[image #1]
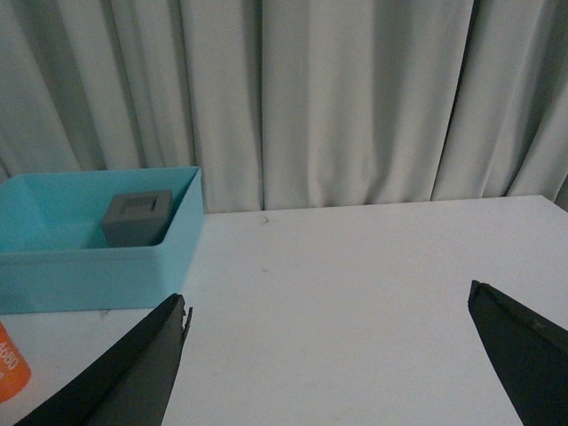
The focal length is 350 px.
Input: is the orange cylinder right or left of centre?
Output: Left.
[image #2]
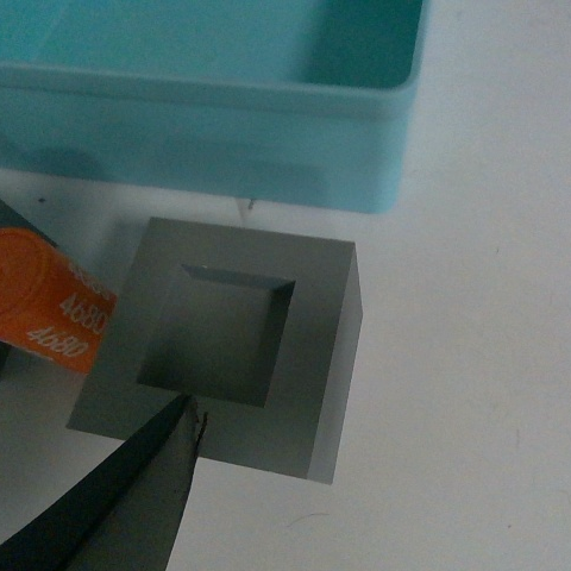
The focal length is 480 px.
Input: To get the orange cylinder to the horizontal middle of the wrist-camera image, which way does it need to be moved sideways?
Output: Right.
